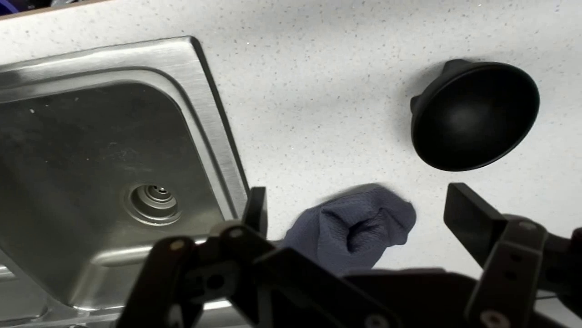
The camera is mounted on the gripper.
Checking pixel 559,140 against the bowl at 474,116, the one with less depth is the bowl at 474,116.
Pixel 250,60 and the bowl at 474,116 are 25 cm apart.
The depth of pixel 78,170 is 59 cm.
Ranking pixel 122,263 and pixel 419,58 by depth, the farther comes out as pixel 122,263.
